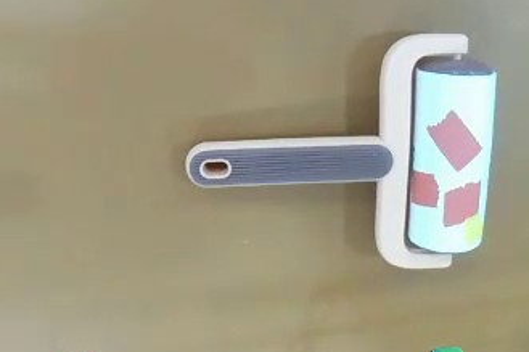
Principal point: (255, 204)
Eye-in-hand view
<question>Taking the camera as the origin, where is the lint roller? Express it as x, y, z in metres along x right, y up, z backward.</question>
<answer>(0.096, 0.027, -0.313)</answer>
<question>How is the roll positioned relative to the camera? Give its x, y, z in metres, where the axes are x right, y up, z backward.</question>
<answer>(0.108, 0.062, -0.298)</answer>
